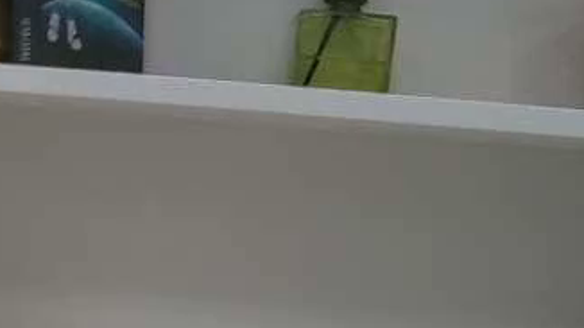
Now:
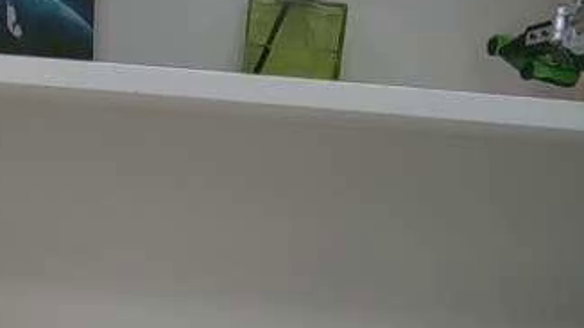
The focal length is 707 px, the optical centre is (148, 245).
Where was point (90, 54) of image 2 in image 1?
[140, 67]
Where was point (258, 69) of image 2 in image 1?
[308, 80]
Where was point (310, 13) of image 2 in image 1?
[358, 25]
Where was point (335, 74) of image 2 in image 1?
[384, 85]
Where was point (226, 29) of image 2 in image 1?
[274, 41]
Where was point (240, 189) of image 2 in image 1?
[287, 198]
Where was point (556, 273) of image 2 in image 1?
out of view
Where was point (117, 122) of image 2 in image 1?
[165, 133]
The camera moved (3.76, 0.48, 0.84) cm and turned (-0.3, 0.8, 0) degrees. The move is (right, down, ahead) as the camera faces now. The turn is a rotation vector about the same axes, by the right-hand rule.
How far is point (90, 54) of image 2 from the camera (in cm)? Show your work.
In image 1: (140, 67)
Lens distortion: small
With the camera's turn undone = (140, 67) rotated by (0.3, -0.8, 0) degrees = (130, 63)
Parallax in x = 130 - 90 = 40 px
Pixels from centre = 130 - 148 = -18 px
Depth = (focal length · move right - pixels from centre · move ahead) / parallax = (707 · 3.76 - (-18) · 0.84) / 40 = (2658.32 - (-15.12)) / 40 = 2673.44 / 40 = 66.8 cm
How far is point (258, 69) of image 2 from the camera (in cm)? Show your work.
In image 1: (308, 80)
Lens distortion: small
With the camera's turn undone = (308, 80) rotated by (0.3, -0.8, 0) degrees = (298, 77)
Parallax in x = 298 - 258 = 40 px
Pixels from centre = 298 - 148 = 150 px
Depth = (focal length · move right - pixels from centre · move ahead) / parallax = (707 · 3.76 - 150 · 0.84) / 40 = (2658.32 - 126) / 40 = 2532.32 / 40 = 63.3 cm
